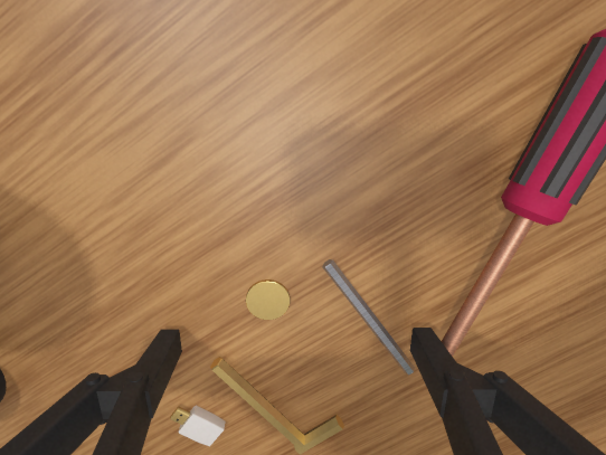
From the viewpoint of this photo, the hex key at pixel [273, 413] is 7.1in away.
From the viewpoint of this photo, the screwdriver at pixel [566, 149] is 5.0in away.
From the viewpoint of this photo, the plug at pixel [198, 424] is 7.0in away.
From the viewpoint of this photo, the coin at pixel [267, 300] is 6.4in away.
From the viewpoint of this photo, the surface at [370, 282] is 6.4in away.
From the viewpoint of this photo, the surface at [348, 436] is 7.6in away.
